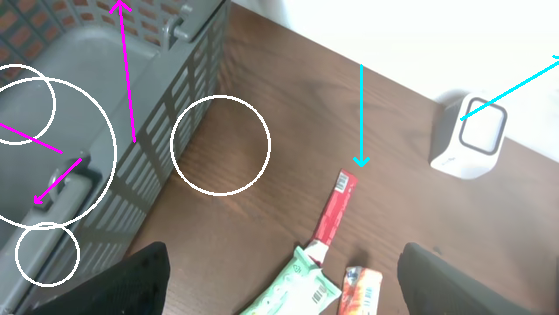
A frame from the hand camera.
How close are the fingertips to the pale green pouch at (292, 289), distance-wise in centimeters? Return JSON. {"value_cm": 30}
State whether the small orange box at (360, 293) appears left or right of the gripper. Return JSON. {"value": "right"}
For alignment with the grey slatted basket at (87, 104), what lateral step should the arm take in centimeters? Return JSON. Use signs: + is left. {"left_cm": 27}
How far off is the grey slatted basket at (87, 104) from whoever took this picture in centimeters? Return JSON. {"value_cm": 40}
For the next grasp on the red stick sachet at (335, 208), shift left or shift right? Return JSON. {"value": "right"}
